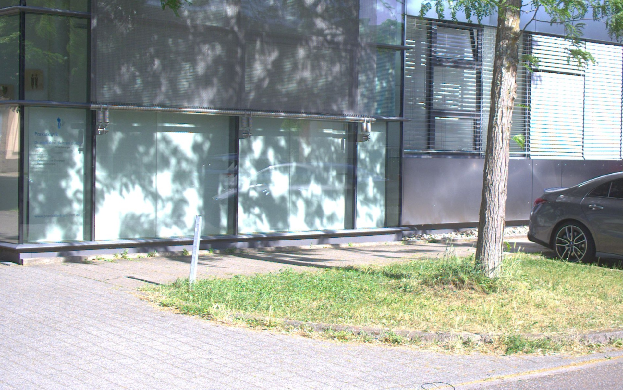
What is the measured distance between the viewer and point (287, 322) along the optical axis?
32.1ft

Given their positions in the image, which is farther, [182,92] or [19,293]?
[182,92]

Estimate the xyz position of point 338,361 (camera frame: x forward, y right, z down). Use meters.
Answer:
(8.82, 0.23, 1.34)

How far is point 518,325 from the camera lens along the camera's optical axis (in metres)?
10.2

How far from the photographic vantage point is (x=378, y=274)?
12.8 m

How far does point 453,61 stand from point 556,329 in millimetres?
8957

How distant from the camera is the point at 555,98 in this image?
20.2 meters

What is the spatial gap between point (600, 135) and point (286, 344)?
13179 mm

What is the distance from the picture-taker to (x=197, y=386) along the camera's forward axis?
25.4 feet

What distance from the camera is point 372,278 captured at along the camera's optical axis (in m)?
12.5

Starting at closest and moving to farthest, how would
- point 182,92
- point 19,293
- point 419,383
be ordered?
1. point 419,383
2. point 19,293
3. point 182,92

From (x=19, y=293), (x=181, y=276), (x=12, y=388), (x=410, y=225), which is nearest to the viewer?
(x=12, y=388)

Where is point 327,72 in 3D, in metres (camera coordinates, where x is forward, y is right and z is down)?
(15.69, 0.26, -1.66)

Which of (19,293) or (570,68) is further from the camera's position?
(570,68)

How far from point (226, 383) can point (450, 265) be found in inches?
259

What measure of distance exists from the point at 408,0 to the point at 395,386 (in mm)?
12493

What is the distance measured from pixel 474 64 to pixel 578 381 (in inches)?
429

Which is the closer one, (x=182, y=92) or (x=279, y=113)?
(x=182, y=92)

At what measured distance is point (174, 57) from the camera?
13940 mm

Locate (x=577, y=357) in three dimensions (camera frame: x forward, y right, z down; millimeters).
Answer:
(9444, 2272, 1401)

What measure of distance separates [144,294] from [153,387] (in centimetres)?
357

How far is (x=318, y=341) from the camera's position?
9.43 metres

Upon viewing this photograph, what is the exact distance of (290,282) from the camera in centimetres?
1209
